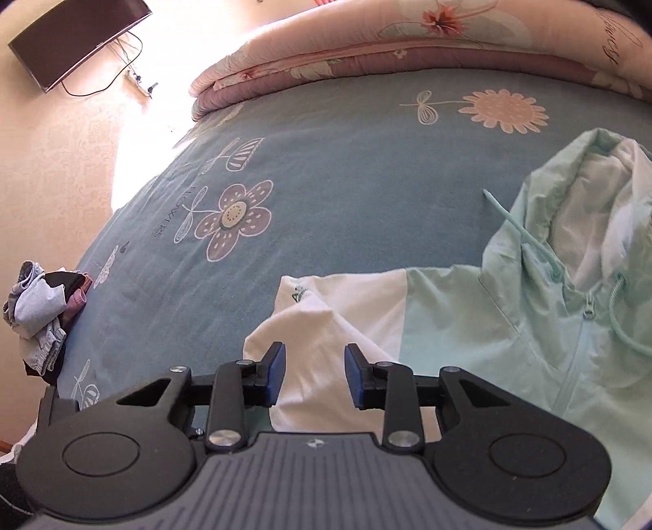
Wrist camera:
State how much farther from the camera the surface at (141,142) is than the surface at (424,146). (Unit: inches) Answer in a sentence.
From the camera, the surface at (141,142) is more distant than the surface at (424,146) by 37.4 in.
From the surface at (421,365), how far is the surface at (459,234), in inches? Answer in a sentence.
In the real scene, the surface at (421,365) and the surface at (459,234) are separated by 5.6 in, point to point.
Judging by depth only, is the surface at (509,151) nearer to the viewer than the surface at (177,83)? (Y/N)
Y
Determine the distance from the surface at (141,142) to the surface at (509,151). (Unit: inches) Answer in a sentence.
The surface at (509,151) lies at a distance from the surface at (141,142) of about 65.6 in.
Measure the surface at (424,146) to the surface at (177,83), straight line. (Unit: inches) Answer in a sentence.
The real-world distance between the surface at (424,146) and the surface at (177,83) is approximately 64.2 in.
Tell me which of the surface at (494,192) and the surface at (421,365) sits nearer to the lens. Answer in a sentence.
Comparing the surface at (494,192) with the surface at (421,365), the nearer to the camera is the surface at (421,365).
